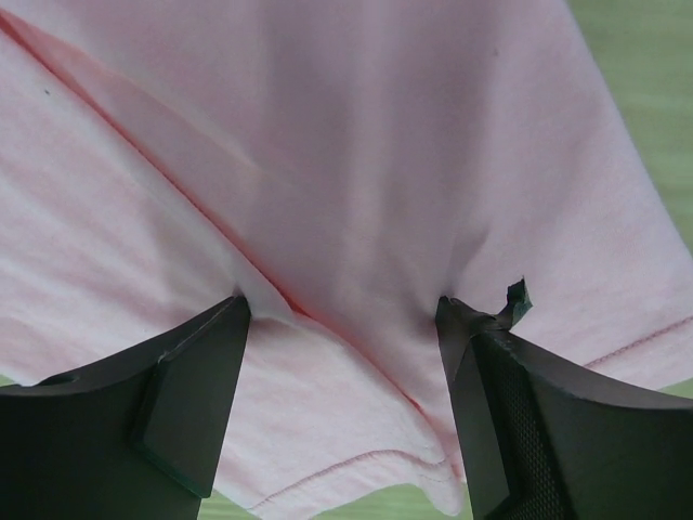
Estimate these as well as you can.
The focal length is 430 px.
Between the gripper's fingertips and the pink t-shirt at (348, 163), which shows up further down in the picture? the gripper's fingertips
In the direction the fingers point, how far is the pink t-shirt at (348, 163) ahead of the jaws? 19 millimetres
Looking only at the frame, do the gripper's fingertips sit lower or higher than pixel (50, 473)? higher
